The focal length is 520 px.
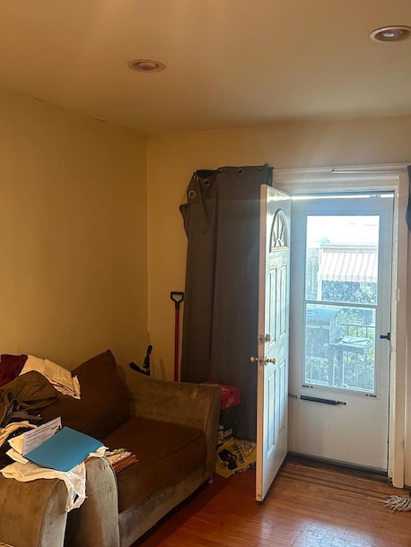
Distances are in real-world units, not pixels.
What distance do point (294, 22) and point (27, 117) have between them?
5.87ft

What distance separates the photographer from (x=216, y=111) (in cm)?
324

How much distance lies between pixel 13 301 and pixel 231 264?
150 cm

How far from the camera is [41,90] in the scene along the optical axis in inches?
113

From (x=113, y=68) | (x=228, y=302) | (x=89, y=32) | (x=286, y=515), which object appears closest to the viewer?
(x=89, y=32)

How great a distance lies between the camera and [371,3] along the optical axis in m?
1.68

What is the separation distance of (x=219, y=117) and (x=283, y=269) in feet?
3.61

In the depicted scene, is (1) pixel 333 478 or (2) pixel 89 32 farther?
(1) pixel 333 478

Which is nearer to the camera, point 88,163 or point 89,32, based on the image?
point 89,32

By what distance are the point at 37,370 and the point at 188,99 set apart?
5.74ft

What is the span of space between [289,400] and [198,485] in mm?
998

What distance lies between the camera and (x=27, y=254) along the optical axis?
3080mm

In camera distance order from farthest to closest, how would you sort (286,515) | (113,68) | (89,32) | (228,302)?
(228,302) → (286,515) → (113,68) → (89,32)

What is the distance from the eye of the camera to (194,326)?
12.9 feet

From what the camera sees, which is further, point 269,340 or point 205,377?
point 205,377

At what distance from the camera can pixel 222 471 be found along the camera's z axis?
3.62 meters

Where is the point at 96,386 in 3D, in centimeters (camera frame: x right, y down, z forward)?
(-66, 69, 318)

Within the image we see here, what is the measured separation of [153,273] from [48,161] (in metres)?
1.34

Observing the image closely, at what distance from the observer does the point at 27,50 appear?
2.24m

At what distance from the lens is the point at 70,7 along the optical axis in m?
1.80

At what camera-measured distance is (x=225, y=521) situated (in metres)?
3.06

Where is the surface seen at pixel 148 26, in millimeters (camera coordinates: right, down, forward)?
(-213, -926, 1925)

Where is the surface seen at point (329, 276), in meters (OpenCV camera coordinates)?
(0.90, 0.02, 3.69)
